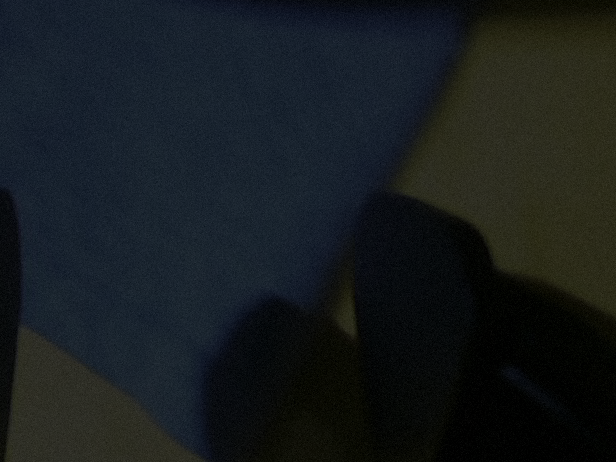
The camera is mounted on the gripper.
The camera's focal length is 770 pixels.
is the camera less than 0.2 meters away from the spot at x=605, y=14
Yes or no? yes
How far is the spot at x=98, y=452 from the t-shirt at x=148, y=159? 0.073 meters
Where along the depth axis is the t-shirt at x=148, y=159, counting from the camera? 0.187 meters
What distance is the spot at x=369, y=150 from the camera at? 0.164 meters
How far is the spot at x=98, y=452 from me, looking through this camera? 0.178 meters
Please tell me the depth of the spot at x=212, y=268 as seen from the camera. 0.174 meters
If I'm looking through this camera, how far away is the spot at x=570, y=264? 0.144 meters
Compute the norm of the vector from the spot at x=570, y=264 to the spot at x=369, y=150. 0.045 meters
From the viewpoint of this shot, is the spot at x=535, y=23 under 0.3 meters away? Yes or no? yes
